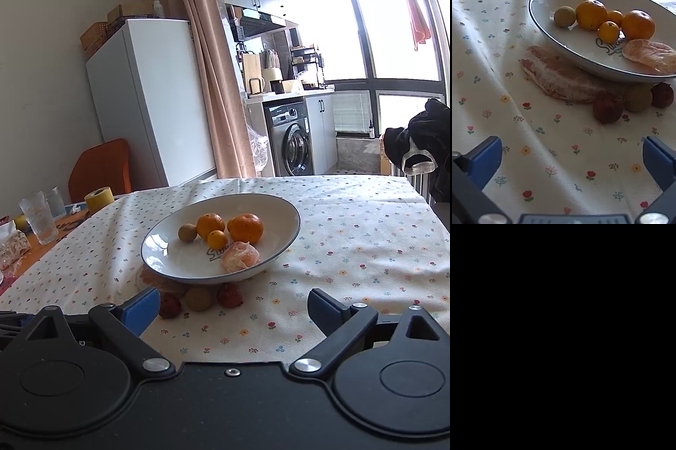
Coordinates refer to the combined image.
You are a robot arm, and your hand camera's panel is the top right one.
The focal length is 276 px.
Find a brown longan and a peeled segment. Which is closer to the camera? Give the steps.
Brown longan: at (564, 16), depth ≈ 31.8 cm
Peeled segment: at (654, 56), depth ≈ 28.1 cm
Comparison: 28.1 < 31.8
Answer: peeled segment
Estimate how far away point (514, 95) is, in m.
0.235
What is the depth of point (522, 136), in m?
0.194
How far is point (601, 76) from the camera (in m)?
0.247
